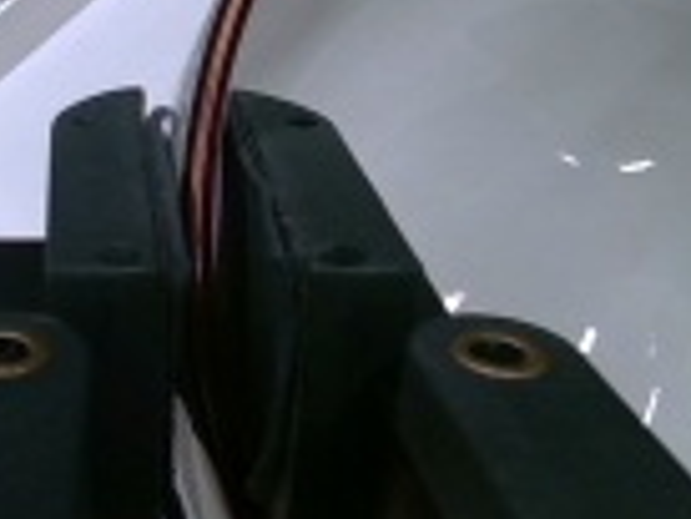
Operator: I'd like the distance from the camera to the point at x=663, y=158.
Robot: approx. 0.156 metres
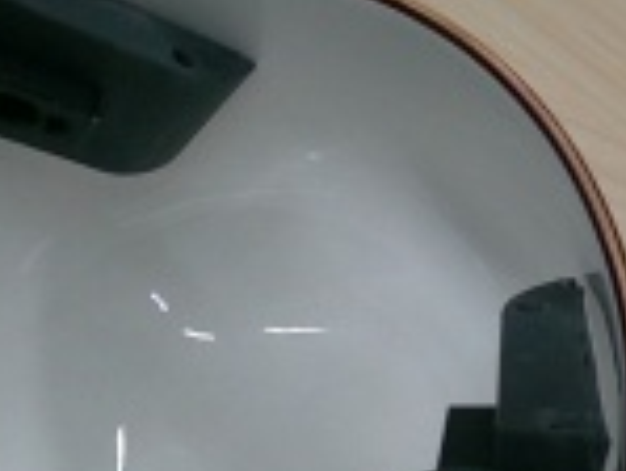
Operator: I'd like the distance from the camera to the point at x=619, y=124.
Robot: approx. 0.381 metres
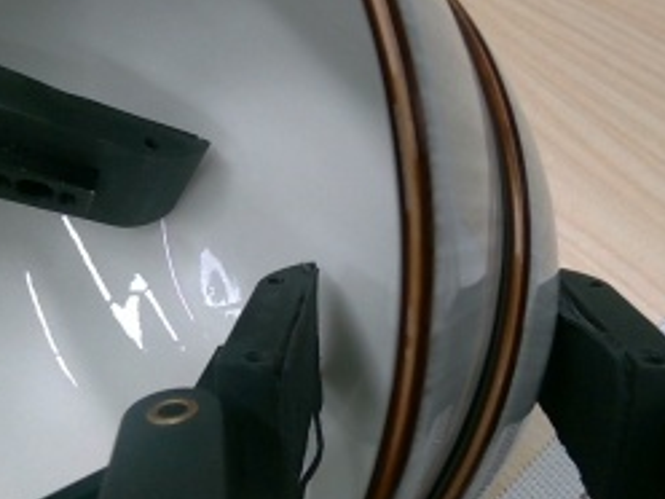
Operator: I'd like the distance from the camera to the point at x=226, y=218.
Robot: approx. 0.139 metres
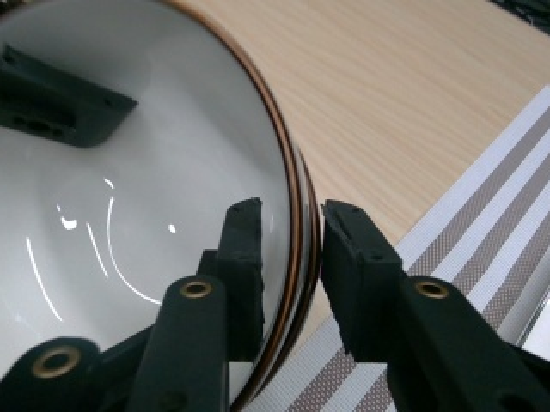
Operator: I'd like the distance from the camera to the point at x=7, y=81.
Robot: approx. 0.081 metres
